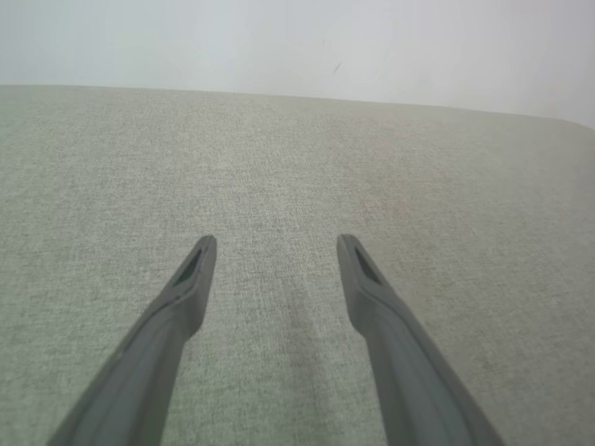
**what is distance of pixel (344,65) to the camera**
52.9 centimetres

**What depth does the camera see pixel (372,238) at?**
18.0 centimetres

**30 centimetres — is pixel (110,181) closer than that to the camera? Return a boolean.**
True

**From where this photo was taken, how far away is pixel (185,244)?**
15.1 centimetres

